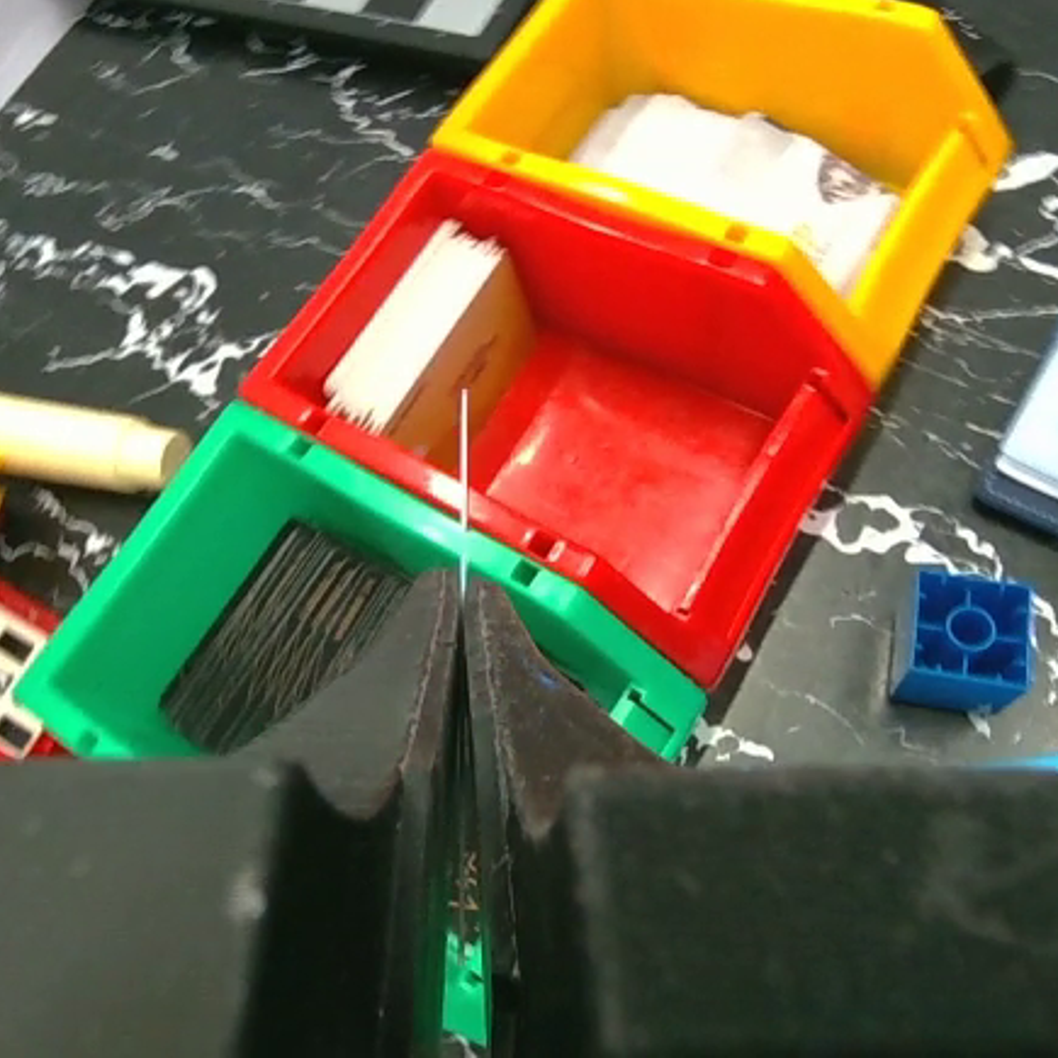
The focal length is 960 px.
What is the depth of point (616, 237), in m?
0.319
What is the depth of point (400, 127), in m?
0.473
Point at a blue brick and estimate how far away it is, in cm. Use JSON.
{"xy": [964, 655], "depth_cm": 27.7}
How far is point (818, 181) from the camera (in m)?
0.383
